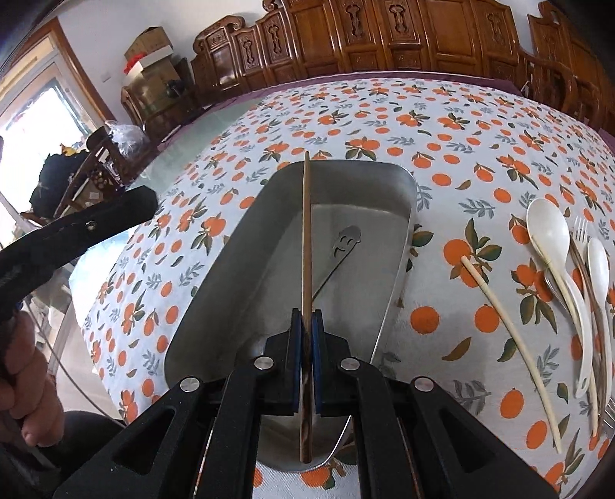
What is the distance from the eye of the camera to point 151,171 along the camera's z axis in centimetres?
58.3

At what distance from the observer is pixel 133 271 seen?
299mm

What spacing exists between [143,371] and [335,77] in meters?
1.27

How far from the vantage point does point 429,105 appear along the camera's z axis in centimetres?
30.8

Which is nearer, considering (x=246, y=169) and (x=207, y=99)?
(x=246, y=169)

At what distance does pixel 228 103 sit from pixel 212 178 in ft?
4.30

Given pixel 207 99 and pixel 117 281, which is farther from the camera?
pixel 207 99

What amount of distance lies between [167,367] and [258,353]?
0.07 m

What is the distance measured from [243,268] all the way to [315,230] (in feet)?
0.25

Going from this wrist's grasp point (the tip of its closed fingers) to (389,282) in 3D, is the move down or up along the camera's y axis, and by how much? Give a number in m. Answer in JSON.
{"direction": "up", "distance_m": 0.019}

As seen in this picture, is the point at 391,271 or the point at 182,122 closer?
the point at 391,271

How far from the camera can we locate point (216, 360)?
16.6cm

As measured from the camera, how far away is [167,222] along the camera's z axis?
13.31 inches

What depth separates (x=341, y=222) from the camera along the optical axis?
0.21 metres

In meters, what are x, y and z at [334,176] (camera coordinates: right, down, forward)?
(0.025, -0.073, 0.200)

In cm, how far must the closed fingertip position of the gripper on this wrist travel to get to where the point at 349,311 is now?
4.9

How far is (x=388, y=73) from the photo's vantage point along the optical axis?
777 mm

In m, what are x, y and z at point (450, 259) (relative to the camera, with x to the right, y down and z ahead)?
(0.114, 0.000, 0.163)

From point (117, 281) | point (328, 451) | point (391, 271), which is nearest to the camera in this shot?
point (328, 451)

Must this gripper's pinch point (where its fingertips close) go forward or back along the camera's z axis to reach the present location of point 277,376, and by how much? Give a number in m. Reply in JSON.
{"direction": "back", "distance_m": 0.054}

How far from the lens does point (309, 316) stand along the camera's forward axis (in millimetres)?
118

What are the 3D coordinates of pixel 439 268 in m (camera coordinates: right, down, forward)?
(0.103, 0.007, 0.162)

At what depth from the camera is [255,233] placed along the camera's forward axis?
0.19 metres

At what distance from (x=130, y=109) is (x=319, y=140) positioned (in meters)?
1.96

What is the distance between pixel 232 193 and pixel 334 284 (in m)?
0.21

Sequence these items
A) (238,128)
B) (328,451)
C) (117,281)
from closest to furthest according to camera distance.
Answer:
1. (328,451)
2. (117,281)
3. (238,128)

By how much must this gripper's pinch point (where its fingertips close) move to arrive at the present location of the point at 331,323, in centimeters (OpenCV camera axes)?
(1.7, 1.0, 3.8)
